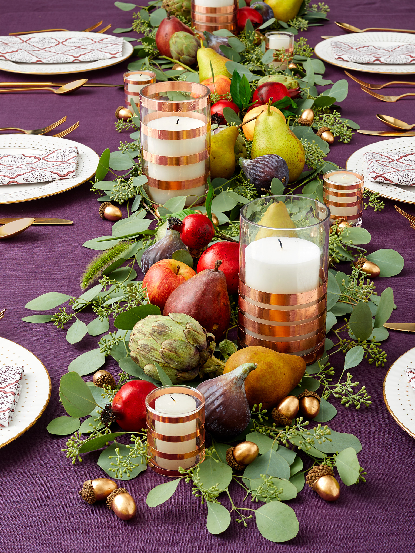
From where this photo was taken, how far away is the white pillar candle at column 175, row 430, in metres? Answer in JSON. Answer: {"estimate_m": 0.869}
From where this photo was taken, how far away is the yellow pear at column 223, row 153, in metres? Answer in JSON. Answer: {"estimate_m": 1.377}
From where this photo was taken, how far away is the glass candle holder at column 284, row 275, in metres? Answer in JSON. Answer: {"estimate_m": 0.973}
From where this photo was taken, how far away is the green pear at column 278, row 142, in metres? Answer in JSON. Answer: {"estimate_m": 1.375}
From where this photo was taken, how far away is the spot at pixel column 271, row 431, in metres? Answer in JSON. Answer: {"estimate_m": 0.934}
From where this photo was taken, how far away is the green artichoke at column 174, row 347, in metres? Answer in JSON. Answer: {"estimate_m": 0.953}
